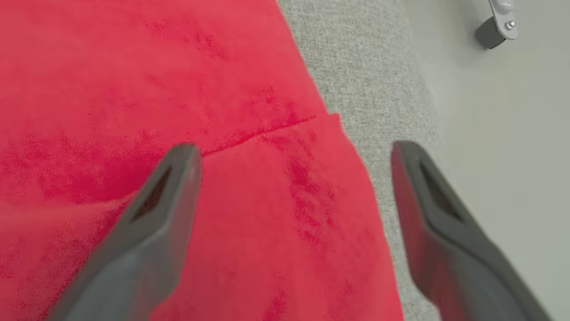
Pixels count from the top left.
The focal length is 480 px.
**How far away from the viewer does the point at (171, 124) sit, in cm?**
Around 13.9 cm.

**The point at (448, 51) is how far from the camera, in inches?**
Around 27.4 in.

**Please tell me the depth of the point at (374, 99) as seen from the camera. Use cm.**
Around 20.7 cm.

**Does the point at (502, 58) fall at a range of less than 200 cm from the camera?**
Yes.

